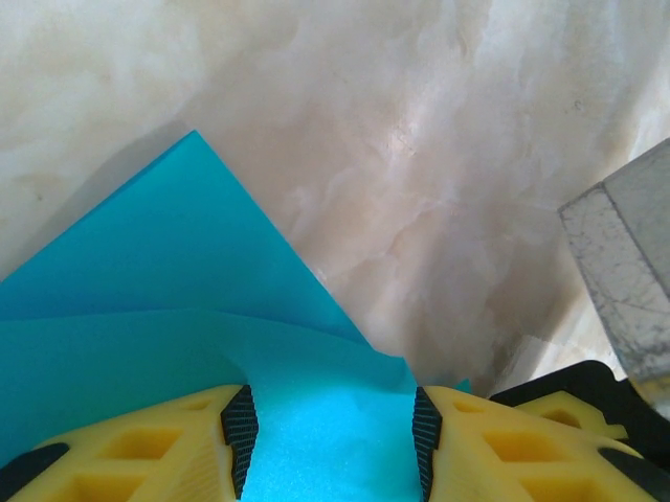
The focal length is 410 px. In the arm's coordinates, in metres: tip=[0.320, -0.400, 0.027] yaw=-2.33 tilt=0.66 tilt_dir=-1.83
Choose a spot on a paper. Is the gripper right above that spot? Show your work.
Paper: at (106, 339)
Where the gripper would land: (311, 389)
Offset right in the image ≈ -0.043 m
Offset up in the image ≈ 0.022 m
Image right, in the arm's axes = (cos(yaw), sin(yaw)) = (cos(-2.33), sin(-2.33)) = (-0.688, -0.725)
Image up, in the arm's axes = (-sin(yaw), cos(yaw)) = (0.725, -0.688)
Move = offset right × image right + offset up × image up = -0.043 × (-0.688, -0.725) + 0.022 × (0.725, -0.688) = (0.046, 0.016) m
Goal = tip + move = (0.320, -0.400) + (0.046, 0.016) = (0.366, -0.384) m
Distance to move = √(0.046² + 0.016²) = 0.049 m
Lined up (within 0.02 m)? 0.049 ≥ 0.02, so no
